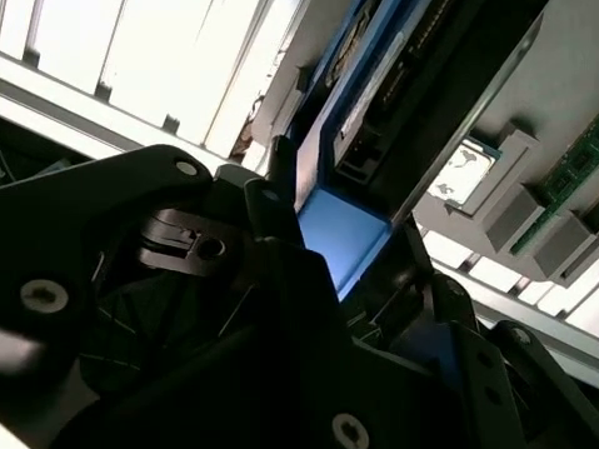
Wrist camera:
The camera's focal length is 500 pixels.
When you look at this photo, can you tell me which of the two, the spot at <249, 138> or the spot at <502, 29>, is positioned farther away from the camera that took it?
the spot at <249, 138>

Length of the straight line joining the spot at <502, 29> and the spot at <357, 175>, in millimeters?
roughly 44 mm

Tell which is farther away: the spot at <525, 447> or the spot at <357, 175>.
the spot at <357, 175>

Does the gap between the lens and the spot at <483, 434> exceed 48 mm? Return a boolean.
true

